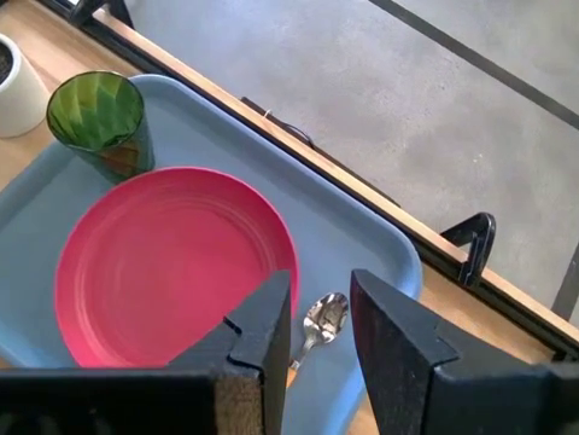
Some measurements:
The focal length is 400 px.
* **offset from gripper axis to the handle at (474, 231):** Right by 223mm; down by 130mm.
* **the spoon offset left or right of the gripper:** Right by 34mm.
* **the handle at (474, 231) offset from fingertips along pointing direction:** 354mm.
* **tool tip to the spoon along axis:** 272mm.
